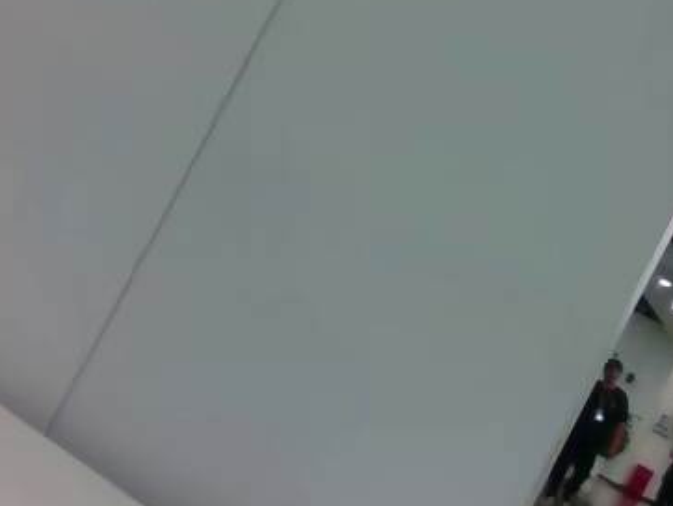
The surface at 530,88 lies at a distance from the surface at 456,257 of about 5.4 inches.
The surface at 224,274 has a depth from the camera of 35.7 inches.
The 3D distance between the surface at 434,84 and the surface at 224,274 comes to 8.8 inches.
The surface at 666,423 is at a depth of 181.2 inches.
Going straight from the surface at 171,201 to the surface at 197,326 covers 4.2 inches.
Looking through the camera, the surface at 197,326 is about 35.7 inches away.
The estimated depth of the surface at 530,88 from the camera is 33.0 inches.
From the viewpoint of this photo, the surface at 171,201 is 36.7 inches away.
